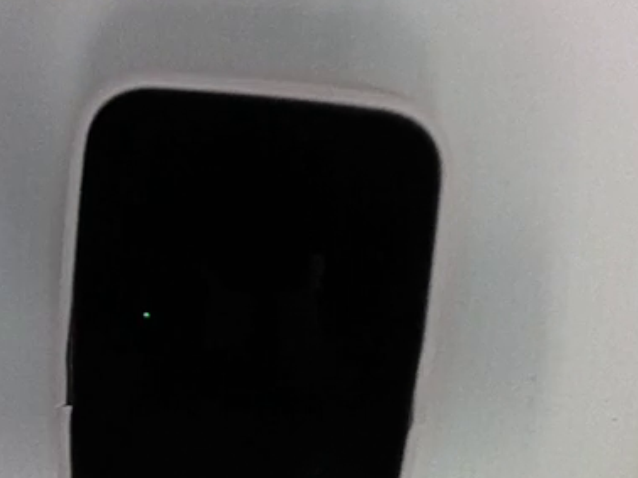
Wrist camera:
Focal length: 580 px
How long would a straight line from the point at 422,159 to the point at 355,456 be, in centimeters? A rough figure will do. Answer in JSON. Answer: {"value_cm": 6}
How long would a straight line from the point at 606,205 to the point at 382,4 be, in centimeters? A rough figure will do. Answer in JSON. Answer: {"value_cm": 7}
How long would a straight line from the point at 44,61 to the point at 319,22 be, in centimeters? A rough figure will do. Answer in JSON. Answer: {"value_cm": 6}
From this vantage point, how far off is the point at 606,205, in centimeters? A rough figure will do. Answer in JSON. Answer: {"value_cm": 13}
